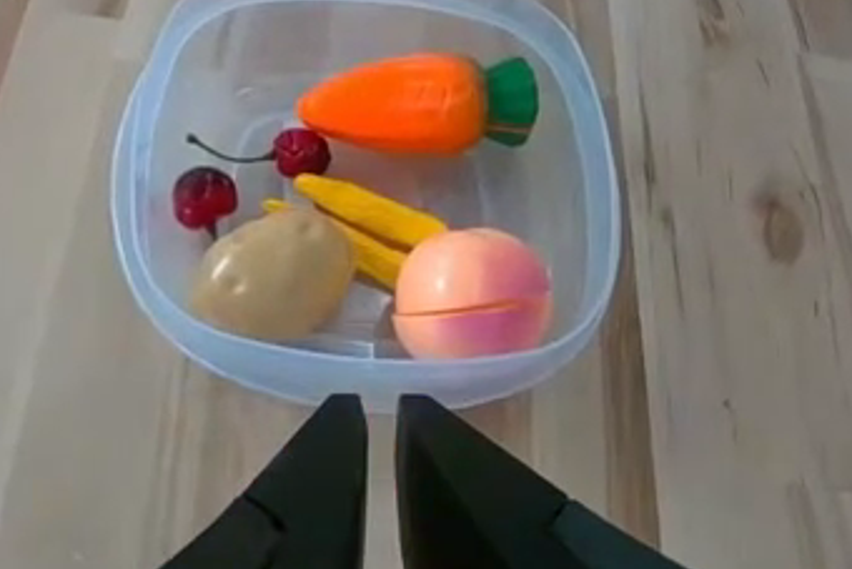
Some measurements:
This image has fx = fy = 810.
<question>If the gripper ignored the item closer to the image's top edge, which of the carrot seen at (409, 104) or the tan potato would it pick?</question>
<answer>The tan potato.</answer>
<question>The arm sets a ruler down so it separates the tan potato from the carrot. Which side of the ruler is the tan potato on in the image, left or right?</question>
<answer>Left.</answer>
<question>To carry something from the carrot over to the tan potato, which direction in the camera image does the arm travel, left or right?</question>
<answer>Left.</answer>
